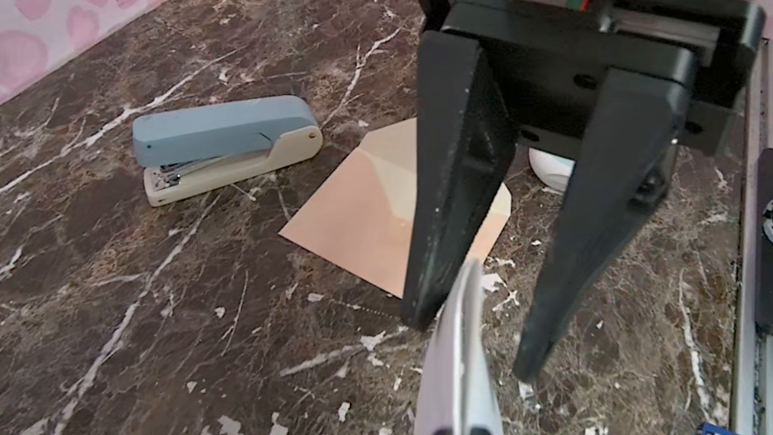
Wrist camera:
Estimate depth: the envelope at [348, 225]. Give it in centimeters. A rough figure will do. Approximately 47 cm.
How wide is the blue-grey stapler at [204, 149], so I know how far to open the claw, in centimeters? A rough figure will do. Approximately 7 cm.
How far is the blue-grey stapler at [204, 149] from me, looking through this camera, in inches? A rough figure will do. Approximately 18 in.
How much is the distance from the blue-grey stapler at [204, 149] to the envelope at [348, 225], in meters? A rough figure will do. Approximately 0.13 m.
